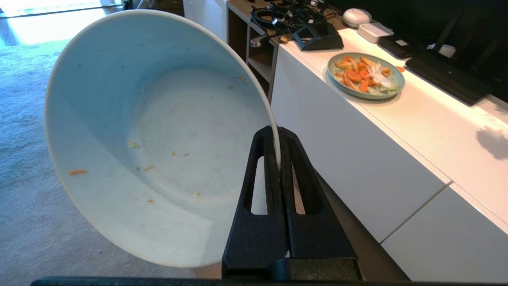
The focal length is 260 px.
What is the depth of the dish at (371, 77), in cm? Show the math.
Actual span ~ 19.7 cm
Edges: (328, 65), (403, 86)
Span in pixels = sqrt((403 - 328)**2 + (86 - 65)**2) = 78 px
Depth = focal length * actual span / span in pixels = 260 * 19.7 / 78 = 65.7 cm
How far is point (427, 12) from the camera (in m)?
0.78
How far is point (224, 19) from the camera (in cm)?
109.4
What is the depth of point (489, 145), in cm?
55.2
